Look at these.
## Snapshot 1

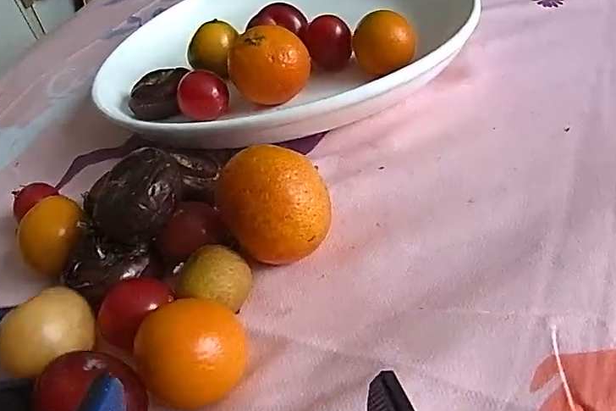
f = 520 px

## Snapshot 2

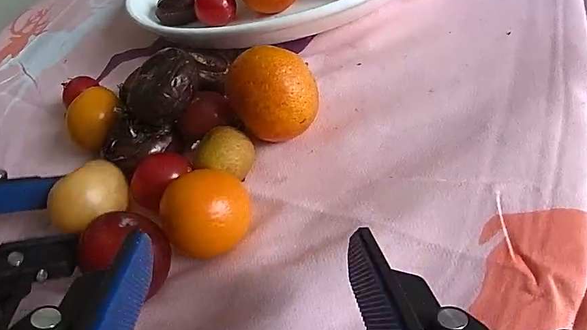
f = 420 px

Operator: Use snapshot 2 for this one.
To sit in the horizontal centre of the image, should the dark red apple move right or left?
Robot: Right.
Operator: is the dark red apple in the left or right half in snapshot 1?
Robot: Left.
